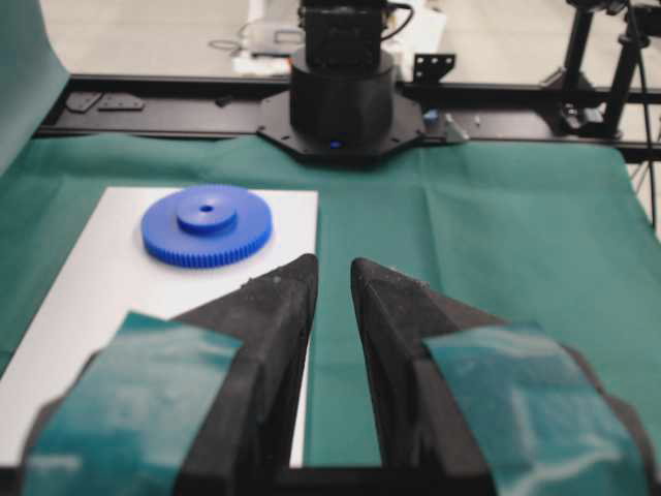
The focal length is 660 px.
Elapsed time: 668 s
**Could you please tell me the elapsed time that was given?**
The elapsed time given is 668 s.

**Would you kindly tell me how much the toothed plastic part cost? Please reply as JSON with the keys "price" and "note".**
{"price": null, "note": "The price can't be told from the photo."}

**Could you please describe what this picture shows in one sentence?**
A robot's dark gripper fingers, partly wrapped in teal tape, reach over a green cloth where a blue gear rests on a white board, with a black robot base behind.

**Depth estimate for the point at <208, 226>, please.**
approx. 55.6 cm

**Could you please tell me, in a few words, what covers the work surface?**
A green cloth

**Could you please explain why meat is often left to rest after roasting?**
Resting lets the juices settle back through the meat, so that fewer run out when it is carved.

